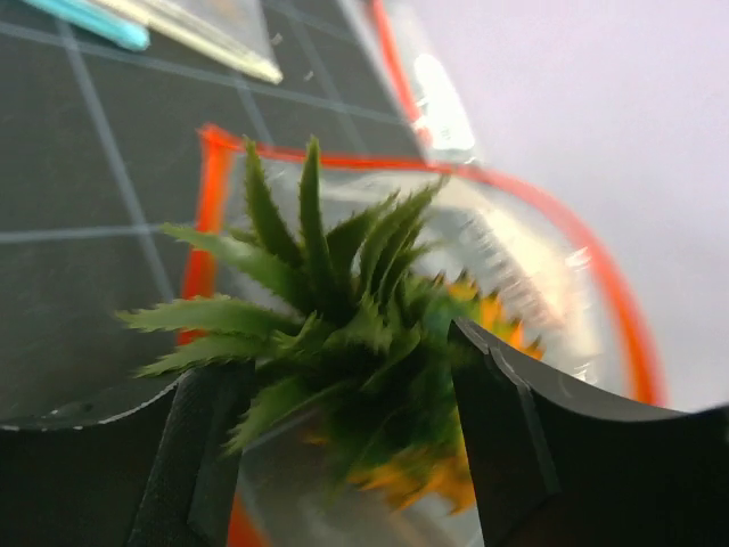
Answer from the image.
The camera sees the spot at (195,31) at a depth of 29.1 cm.
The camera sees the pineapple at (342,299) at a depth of 14.0 cm.
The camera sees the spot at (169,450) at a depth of 7.9 cm.
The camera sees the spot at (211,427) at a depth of 10.2 cm.
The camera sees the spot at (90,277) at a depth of 17.8 cm.
